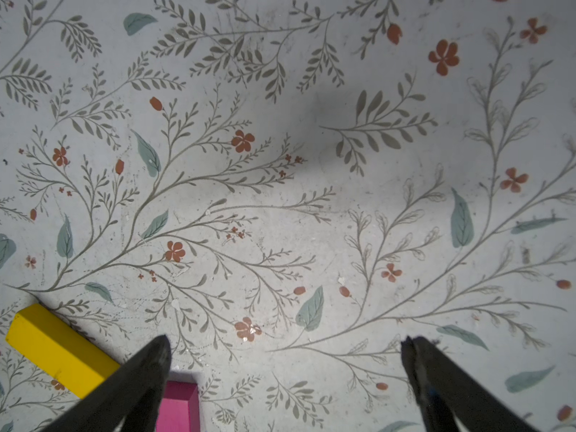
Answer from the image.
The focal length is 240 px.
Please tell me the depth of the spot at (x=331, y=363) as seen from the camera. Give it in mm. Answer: 176 millimetres
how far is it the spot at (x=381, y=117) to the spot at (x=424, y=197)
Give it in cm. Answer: 5.4 centimetres
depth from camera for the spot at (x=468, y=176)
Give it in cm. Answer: 14.4 centimetres
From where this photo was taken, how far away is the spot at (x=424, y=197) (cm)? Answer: 14.9 centimetres
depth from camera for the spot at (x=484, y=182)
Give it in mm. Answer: 143 millimetres
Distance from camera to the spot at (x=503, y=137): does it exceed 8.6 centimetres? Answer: Yes
